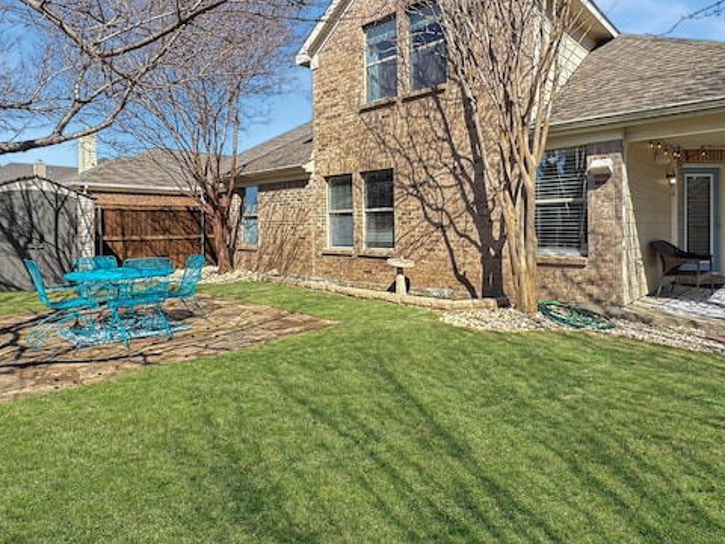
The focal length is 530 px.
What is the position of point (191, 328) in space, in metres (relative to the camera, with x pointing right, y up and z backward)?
(-2.63, -0.86, -8.48)

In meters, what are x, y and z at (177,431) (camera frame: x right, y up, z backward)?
(-1.47, -1.27, -4.45)

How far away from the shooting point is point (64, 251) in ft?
49.4

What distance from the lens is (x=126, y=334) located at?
7.26 meters

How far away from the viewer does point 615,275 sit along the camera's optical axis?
8.34 meters

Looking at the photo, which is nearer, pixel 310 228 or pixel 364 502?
pixel 364 502

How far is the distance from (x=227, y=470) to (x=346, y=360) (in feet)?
8.92

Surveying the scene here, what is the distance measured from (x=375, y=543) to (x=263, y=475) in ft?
3.47

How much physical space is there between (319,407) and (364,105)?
9.15 m

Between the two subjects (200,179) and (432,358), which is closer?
(432,358)

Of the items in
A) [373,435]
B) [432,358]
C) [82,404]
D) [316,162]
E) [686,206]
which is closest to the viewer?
[373,435]

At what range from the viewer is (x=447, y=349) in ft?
22.1

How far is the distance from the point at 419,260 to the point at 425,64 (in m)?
4.18

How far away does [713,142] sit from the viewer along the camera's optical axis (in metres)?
10.3

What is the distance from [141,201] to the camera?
1800 cm

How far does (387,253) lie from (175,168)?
12424 mm

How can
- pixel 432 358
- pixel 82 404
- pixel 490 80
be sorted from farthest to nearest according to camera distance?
pixel 490 80 > pixel 432 358 > pixel 82 404

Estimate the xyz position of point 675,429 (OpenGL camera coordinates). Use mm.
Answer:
(2500, -1255, -4142)

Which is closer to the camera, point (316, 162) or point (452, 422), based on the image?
point (452, 422)

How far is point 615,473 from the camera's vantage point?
3.49 m

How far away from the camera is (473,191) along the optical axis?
10232 millimetres

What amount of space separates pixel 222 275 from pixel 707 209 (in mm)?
12900

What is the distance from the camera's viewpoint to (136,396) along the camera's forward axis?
5.30m
